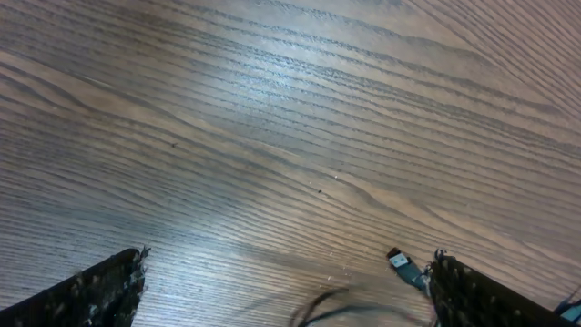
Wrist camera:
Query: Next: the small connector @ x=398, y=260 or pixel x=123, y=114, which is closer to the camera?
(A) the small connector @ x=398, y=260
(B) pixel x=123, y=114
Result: (B)
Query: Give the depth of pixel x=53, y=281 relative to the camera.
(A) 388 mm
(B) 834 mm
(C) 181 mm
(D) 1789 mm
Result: (C)
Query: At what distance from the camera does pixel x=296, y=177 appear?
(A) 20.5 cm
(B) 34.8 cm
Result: (A)
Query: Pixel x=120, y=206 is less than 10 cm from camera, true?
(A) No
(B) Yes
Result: (A)
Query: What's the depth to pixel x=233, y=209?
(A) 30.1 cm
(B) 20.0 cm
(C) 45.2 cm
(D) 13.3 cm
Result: (B)
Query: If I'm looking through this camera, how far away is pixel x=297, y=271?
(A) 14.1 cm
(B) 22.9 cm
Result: (B)
